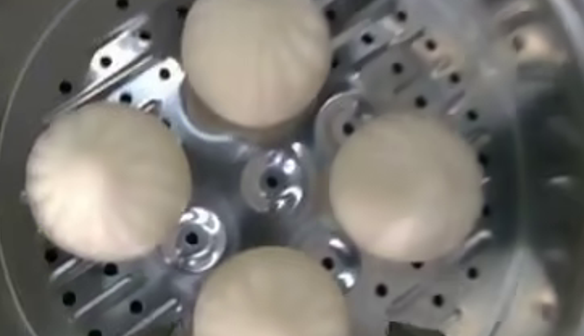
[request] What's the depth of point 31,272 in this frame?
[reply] 25.4 centimeters.
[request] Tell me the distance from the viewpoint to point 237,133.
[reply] 28.5 centimeters.
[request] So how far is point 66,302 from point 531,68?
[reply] 25.6 centimeters.
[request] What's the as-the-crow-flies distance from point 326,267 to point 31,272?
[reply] 15.1 centimeters.
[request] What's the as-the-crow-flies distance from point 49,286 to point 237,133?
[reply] 12.5 centimeters.
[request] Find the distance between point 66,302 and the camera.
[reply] 26.0 centimeters.
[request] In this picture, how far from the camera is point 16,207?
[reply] 25.8 centimeters.
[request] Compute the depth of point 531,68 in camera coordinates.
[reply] 26.0 centimeters.
